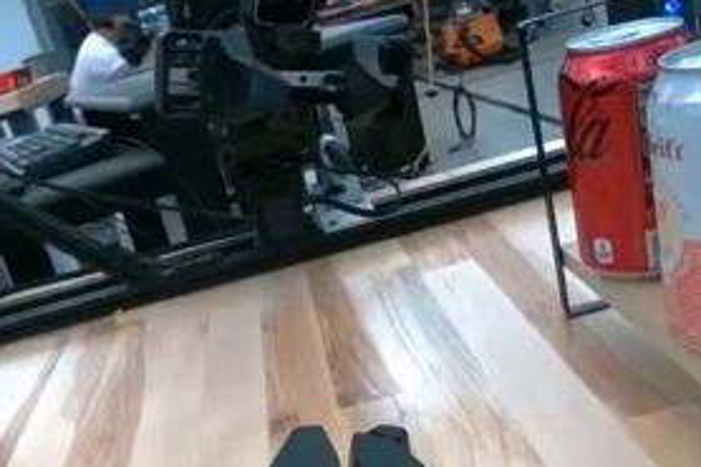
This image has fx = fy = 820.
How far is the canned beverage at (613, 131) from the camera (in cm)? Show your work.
Actual size ≈ 12.2 cm
Endpoints: (595, 270), (628, 25)
Apparent size = √((628 − 595)² + (270 − 25)²) = 247 px
Depth = focal length × actual size ÷ apparent size = 820 × 12.2 ÷ 247 = 40.5 cm
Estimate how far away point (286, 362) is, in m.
0.53
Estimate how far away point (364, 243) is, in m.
0.72
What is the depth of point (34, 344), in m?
0.70
